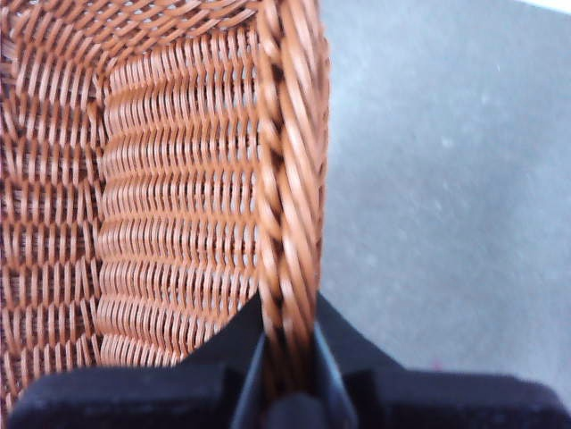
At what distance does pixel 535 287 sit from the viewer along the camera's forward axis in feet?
1.392

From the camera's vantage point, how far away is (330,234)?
0.477 meters

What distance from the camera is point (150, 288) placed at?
0.650ft

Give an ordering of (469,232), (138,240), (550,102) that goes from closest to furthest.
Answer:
(138,240) < (469,232) < (550,102)

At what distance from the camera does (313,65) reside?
0.094 metres

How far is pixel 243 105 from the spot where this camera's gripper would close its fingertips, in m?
0.083

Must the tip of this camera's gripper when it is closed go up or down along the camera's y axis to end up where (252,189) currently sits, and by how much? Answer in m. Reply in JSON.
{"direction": "up", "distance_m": 0.036}

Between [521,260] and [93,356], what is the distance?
1.368 feet

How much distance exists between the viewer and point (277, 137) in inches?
3.72

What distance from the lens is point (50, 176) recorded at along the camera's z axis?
0.684 feet

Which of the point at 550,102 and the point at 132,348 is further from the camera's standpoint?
the point at 550,102

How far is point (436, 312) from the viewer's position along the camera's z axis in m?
0.424

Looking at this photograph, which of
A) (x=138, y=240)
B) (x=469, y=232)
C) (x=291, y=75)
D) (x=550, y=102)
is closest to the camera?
(x=291, y=75)

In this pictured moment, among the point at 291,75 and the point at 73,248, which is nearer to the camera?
the point at 291,75

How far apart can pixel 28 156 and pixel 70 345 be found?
0.333ft

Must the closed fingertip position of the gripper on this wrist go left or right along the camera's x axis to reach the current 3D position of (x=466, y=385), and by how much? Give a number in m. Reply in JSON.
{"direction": "right", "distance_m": 0.024}

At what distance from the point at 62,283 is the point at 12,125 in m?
0.083

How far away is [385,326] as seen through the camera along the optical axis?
16.73 inches

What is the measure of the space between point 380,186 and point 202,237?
1.157 ft

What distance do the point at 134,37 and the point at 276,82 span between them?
0.418 feet

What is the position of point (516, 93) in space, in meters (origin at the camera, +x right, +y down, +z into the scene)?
(0.296, -0.159, 0.536)

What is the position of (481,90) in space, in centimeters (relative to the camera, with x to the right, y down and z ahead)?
(25.4, -16.5, 54.4)

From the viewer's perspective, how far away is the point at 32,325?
0.668 ft

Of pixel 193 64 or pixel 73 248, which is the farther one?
pixel 73 248

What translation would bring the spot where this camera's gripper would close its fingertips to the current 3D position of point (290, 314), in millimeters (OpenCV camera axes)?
(0, -2, -38)

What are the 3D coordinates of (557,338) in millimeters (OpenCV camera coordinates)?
(264, 125, 402)

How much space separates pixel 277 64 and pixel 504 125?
0.507 metres
